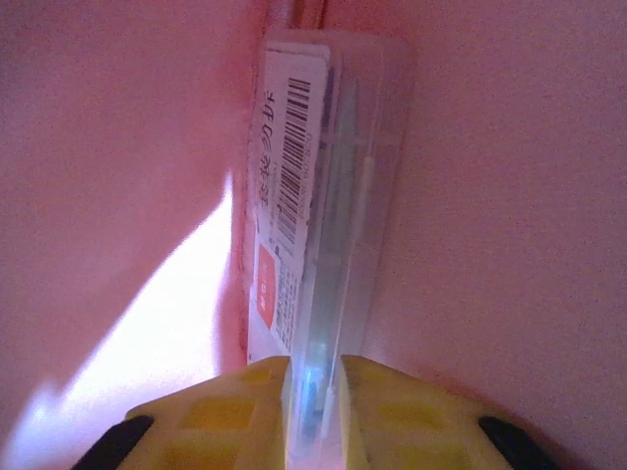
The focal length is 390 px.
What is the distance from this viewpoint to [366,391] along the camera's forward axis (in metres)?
0.073

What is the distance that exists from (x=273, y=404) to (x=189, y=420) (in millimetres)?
14

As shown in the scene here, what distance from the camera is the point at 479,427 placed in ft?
0.200

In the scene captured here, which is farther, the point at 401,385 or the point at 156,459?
the point at 401,385

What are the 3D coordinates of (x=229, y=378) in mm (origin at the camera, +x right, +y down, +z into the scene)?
(-17, 29, 77)

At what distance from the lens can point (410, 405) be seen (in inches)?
2.79

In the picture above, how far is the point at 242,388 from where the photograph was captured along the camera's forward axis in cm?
7.4

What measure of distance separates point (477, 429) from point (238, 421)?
0.134ft

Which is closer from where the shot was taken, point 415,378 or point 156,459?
point 156,459

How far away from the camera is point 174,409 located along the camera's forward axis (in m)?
0.066

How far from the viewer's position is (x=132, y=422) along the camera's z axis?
6.2 centimetres

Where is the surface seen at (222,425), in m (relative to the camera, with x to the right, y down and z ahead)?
(-0.017, 0.035, 0.070)

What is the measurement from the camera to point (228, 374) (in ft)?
0.260

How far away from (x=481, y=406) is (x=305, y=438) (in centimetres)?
5.7

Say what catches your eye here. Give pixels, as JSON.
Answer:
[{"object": "clear plastic box", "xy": [327, 187]}]

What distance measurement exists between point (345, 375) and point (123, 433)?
0.136 ft

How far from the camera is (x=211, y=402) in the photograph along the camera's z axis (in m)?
0.071
